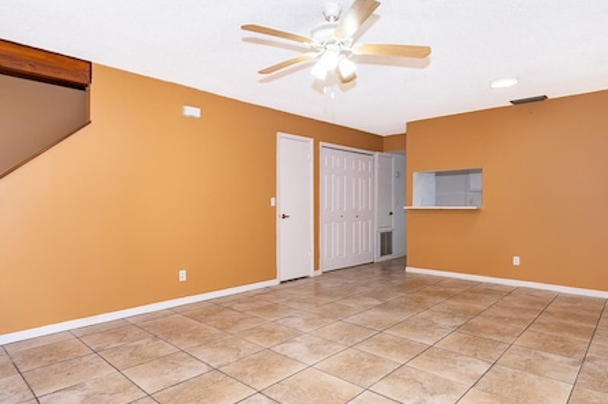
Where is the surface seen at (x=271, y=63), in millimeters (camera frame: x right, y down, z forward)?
(-313, -1341, 3408)

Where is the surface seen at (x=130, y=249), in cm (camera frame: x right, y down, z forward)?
(-182, 50, 371)

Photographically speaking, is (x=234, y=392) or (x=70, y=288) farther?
(x=70, y=288)

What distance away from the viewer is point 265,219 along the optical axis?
4.99 meters

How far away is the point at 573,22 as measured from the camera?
2581 mm

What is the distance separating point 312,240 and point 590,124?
13.2 ft

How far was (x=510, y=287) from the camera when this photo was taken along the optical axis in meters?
4.77

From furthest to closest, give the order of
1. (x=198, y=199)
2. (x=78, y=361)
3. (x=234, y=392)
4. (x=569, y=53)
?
(x=198, y=199) → (x=569, y=53) → (x=78, y=361) → (x=234, y=392)

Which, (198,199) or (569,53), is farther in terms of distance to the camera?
(198,199)

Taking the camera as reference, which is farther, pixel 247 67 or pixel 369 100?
pixel 369 100

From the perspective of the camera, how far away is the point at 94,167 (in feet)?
11.5

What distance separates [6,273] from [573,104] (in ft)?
20.9

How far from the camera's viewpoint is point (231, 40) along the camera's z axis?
2.94m

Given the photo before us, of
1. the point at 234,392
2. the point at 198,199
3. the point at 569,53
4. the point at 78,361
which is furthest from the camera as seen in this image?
the point at 198,199

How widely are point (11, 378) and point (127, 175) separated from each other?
77.6 inches

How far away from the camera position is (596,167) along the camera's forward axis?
13.8ft

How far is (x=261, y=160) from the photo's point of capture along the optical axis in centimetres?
493

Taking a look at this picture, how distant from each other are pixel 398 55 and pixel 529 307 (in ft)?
10.6

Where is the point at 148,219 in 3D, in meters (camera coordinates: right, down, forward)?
(-1.69, 0.19, 3.85)

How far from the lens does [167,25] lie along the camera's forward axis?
107 inches

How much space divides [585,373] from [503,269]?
272cm

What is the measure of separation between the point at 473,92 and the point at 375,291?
9.27 ft

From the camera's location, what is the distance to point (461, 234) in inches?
210
